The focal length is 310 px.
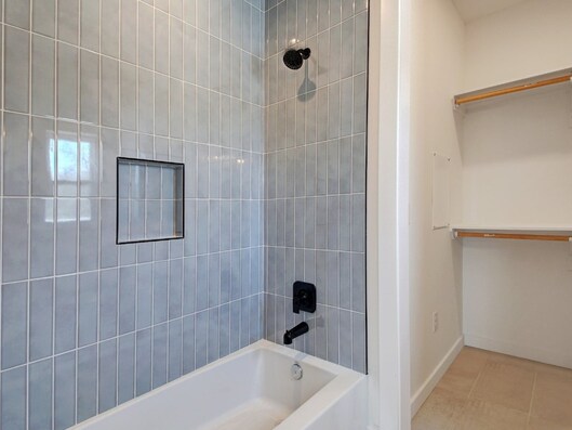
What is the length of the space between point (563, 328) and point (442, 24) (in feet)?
8.03

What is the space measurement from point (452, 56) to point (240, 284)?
2429 mm

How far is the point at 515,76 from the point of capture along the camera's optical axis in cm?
263

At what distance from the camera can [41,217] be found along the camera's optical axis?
1022 mm

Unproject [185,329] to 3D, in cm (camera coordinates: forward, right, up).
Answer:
(146, -49, -55)

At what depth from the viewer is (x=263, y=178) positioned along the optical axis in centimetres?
186

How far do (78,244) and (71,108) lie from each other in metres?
0.50

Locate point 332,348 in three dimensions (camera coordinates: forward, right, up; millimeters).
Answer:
(1583, 234, -680)

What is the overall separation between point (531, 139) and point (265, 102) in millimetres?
2188

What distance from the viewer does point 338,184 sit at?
156 centimetres

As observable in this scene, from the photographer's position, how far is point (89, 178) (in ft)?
3.72

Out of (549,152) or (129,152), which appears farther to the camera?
(549,152)

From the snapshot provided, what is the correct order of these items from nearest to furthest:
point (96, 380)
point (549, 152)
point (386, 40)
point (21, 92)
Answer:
point (21, 92)
point (96, 380)
point (386, 40)
point (549, 152)

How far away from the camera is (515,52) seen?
261cm

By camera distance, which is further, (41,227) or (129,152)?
(129,152)

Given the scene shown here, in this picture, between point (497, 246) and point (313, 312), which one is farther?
point (497, 246)

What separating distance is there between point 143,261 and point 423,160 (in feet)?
5.83

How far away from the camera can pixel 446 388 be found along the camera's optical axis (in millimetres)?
2136

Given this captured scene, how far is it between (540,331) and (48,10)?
3572 mm

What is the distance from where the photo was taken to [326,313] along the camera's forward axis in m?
1.60

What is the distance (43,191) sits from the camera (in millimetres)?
1024

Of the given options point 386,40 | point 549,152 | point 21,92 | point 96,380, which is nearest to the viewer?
point 21,92

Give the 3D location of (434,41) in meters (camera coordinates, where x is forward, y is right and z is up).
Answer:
(2.18, 1.02, 1.20)
